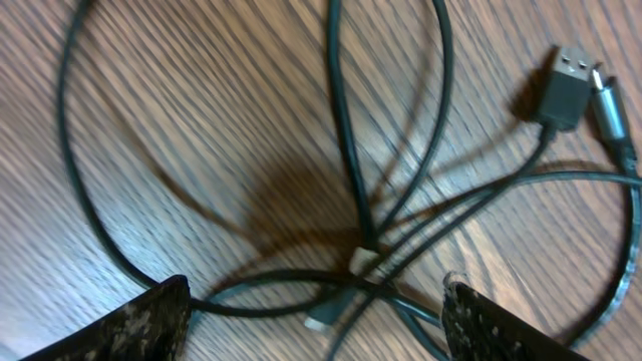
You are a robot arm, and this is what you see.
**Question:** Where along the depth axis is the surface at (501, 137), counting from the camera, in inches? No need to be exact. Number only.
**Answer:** 5

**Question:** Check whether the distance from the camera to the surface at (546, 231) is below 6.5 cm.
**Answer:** no

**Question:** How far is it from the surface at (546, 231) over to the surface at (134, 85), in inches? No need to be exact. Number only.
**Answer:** 7

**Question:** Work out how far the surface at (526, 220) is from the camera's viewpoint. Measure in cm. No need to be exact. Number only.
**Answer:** 13

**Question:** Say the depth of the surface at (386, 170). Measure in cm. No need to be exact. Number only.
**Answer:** 12

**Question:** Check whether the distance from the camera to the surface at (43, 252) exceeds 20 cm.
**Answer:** no

